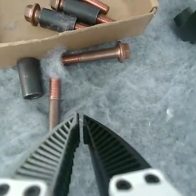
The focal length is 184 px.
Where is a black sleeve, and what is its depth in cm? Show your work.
Location: (30, 77)
Endpoints: (27, 57), (33, 98)
Apparent size = √((33 − 27)² + (98 − 57)²) = 41 px
True size ≈ 3.8 cm
Distance = focal length × true size / apparent size = 184 × 3.8 / 41 = 17.1 cm
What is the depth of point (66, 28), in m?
0.18
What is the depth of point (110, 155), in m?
0.09
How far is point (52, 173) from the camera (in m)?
0.08
